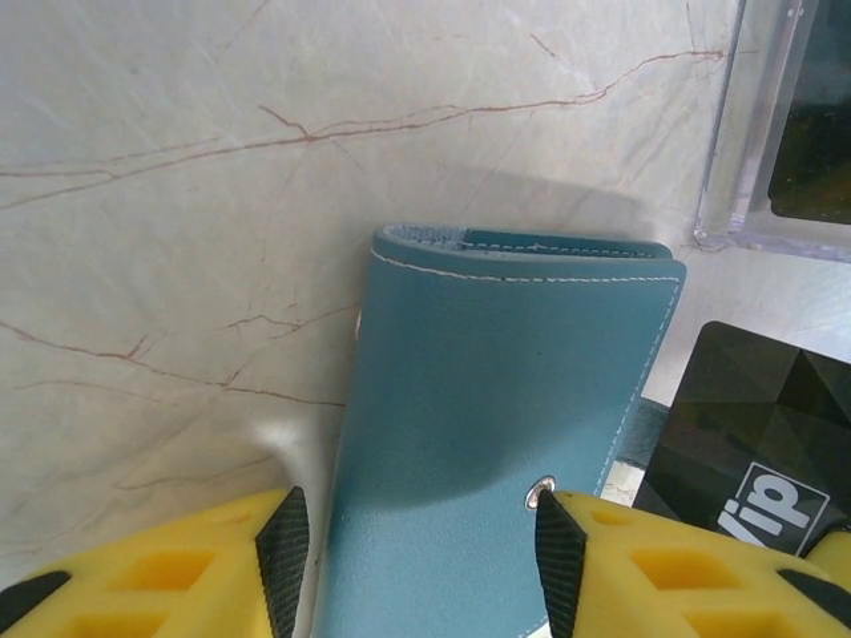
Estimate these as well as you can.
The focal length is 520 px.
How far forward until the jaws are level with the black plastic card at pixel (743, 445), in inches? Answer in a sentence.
Along where the gripper points, the separation between its tips and the black plastic card at pixel (743, 445) is 1 inch.
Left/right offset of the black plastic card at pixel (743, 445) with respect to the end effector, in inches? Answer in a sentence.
The left/right gap between the gripper fingers and the black plastic card at pixel (743, 445) measures 3 inches to the right.
